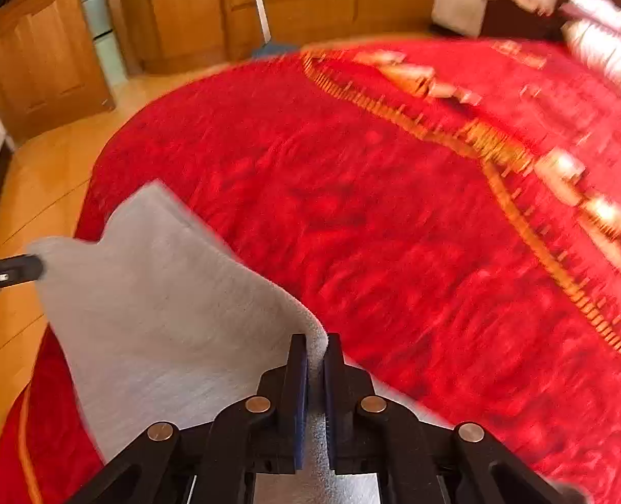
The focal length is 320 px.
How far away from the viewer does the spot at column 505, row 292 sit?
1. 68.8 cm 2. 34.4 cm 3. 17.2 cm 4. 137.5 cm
3
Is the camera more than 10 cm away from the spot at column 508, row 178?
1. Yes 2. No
1
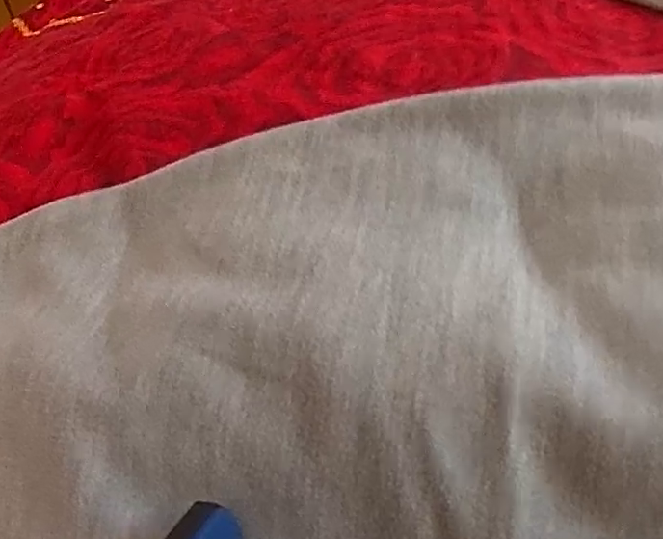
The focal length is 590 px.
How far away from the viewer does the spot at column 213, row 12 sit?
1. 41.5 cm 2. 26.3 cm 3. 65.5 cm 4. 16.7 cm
2
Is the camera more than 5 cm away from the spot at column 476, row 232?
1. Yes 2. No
1
